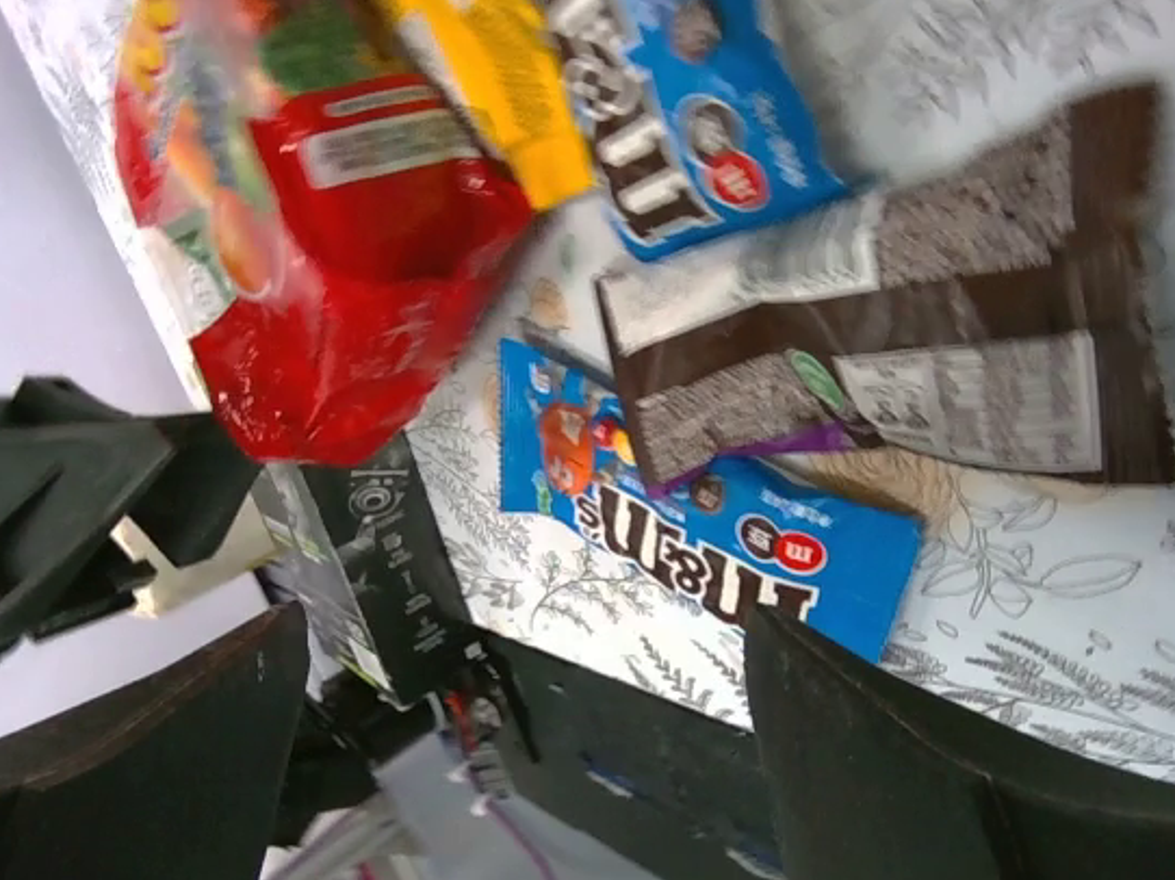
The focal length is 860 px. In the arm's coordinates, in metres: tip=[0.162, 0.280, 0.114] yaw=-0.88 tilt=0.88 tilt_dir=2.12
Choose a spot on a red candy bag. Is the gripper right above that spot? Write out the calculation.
Red candy bag: pixel (311, 176)
Going straight down, the gripper lands at: (834, 423)
Error right in the image ~ -0.135 m
Error up in the image ~ 0.027 m
Image right, in the arm's axes = (cos(yaw), sin(yaw)) = (cos(-0.88), sin(-0.88)) = (0.637, -0.771)
Image up, in the arm's axes = (-sin(yaw), cos(yaw)) = (0.771, 0.637)
Move = error right * image right + error up * image up = -0.135 * (0.637, -0.771) + 0.027 * (0.771, 0.637) = (-0.065, 0.121) m
Target = tip + move = (0.162, 0.280) + (-0.065, 0.121) = (0.097, 0.401) m
Length of the move = sqrt((-0.065)**2 + 0.121**2) = 0.137 m
Lined up (within 0.02 m)? 0.137 >= 0.02, so no
